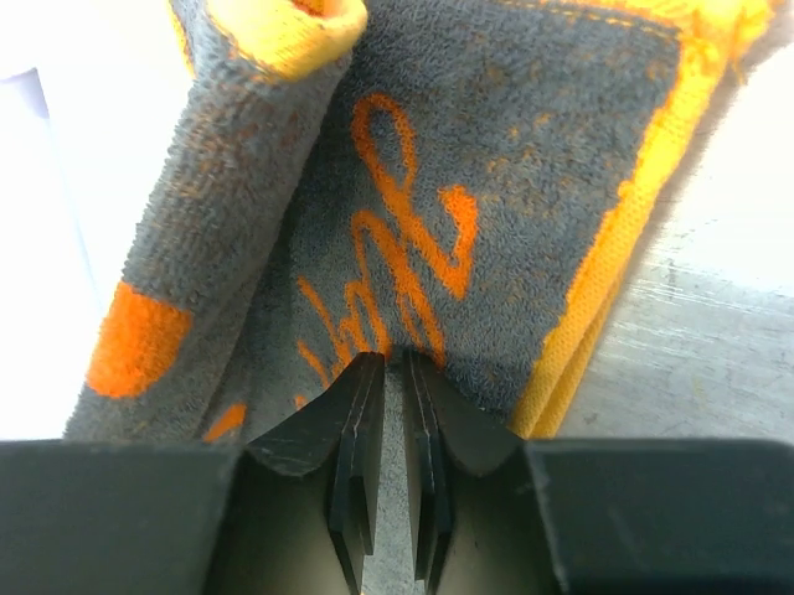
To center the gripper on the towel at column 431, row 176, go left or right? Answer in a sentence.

Aligning the TCP with the towel requires a shift to the right.

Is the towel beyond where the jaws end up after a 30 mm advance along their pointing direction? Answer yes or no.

no

